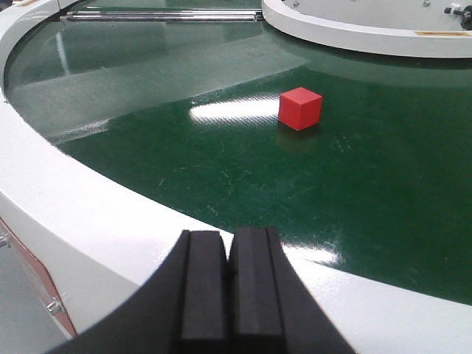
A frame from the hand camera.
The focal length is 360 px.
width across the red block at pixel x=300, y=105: 5 centimeters
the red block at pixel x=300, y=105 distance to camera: 40 centimeters
